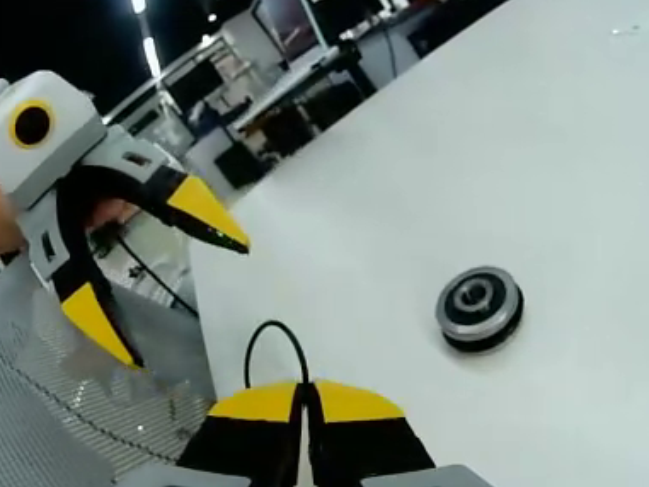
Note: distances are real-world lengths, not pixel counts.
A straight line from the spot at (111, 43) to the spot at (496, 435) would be 431 cm long.
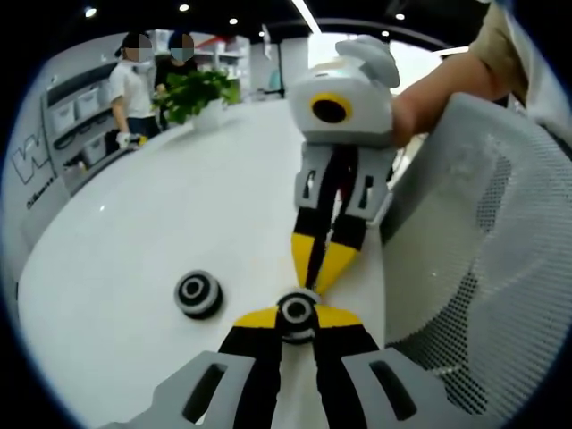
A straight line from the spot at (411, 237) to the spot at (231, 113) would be 122 cm long.
